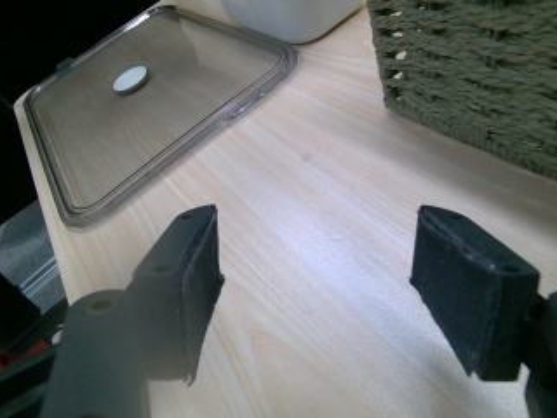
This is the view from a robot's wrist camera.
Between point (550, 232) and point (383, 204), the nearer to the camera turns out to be point (550, 232).
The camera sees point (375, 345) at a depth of 5.4 inches.
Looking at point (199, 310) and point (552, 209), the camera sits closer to point (199, 310).
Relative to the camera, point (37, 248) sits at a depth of 53.6 inches.
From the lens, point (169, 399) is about 6.0 inches away.
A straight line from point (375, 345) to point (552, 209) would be 3.4 inches long.
